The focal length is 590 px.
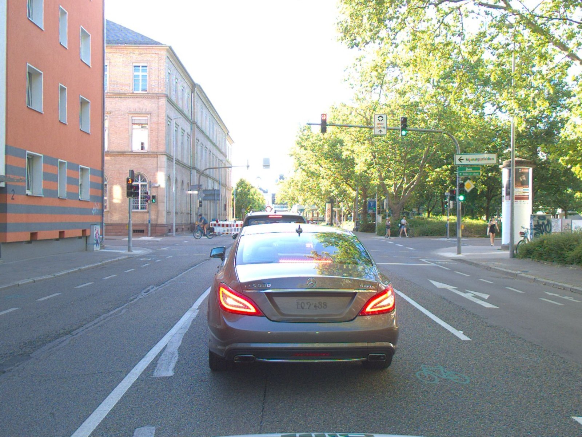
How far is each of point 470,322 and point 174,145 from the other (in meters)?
38.1

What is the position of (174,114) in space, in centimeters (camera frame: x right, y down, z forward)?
(-953, -808, 4824)

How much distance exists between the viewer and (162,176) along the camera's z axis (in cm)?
4418

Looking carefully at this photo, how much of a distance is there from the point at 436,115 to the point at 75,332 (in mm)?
40517

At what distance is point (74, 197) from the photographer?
23.5 meters

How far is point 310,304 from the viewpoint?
201 inches

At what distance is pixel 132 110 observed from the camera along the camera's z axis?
44211mm

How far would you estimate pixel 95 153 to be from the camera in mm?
26098

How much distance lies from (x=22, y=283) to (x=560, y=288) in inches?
499

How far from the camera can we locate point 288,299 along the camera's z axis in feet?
16.7

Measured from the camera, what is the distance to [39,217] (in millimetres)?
20183

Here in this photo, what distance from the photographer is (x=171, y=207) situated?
4695 centimetres

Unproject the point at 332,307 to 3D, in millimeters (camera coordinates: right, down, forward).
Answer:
(358, 735, 5080)

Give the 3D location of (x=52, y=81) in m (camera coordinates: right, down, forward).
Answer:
(-8.62, -4.70, 21.27)

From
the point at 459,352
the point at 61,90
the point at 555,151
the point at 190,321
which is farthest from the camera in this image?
the point at 61,90

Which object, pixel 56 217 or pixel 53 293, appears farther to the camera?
pixel 56 217

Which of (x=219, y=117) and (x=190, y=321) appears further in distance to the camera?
(x=219, y=117)

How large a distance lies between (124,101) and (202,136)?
18463 mm

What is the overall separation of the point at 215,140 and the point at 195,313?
65267 millimetres

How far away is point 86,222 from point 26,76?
24.5ft

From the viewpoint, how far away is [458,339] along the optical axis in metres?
7.54

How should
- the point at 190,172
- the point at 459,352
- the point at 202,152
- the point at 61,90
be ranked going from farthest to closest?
1. the point at 202,152
2. the point at 190,172
3. the point at 61,90
4. the point at 459,352

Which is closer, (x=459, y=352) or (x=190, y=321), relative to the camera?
(x=459, y=352)
